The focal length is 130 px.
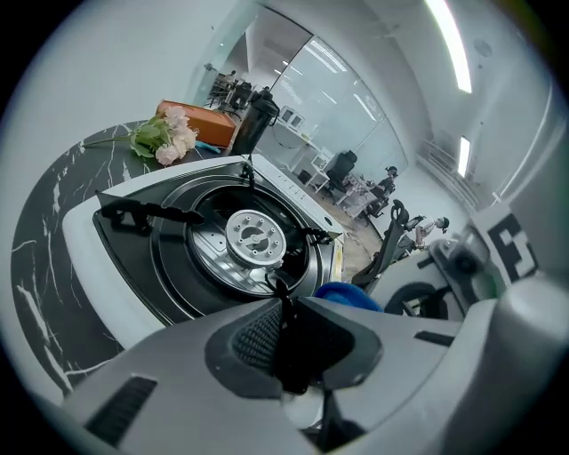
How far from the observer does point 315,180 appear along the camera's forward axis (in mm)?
2862

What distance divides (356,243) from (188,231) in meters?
2.980

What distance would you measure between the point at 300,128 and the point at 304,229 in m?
2.467

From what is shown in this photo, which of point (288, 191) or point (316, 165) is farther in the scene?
point (316, 165)

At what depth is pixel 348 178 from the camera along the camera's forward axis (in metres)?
2.999

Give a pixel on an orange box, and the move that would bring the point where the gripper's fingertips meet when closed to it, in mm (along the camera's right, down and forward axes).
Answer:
(210,123), offset (-238, -375, 202)

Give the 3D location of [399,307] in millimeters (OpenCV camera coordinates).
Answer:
(101, 69, 90)

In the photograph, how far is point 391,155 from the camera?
8.920ft

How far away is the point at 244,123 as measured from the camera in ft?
1.127

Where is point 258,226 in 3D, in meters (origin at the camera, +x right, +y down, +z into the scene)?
(-0.030, -0.004, 0.139)

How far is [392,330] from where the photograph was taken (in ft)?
0.147

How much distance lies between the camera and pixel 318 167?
271.7 centimetres

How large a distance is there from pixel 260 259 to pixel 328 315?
79mm

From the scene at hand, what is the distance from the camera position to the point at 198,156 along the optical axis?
0.289 metres

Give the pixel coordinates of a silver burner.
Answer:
(253, 239)

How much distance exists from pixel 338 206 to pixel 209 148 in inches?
133.13

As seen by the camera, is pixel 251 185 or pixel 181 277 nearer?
pixel 181 277

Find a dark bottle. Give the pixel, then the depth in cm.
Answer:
(253,120), 33.2 cm

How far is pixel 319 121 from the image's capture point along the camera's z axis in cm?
209.3

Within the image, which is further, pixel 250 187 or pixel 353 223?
pixel 353 223
